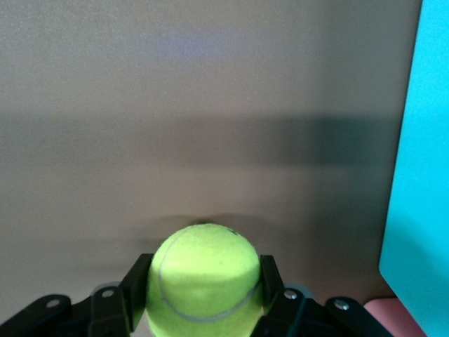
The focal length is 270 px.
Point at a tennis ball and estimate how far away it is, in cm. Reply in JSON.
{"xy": [205, 288], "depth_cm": 12.4}
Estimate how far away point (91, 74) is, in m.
0.138
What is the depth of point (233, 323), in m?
0.123
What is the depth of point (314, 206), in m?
0.172
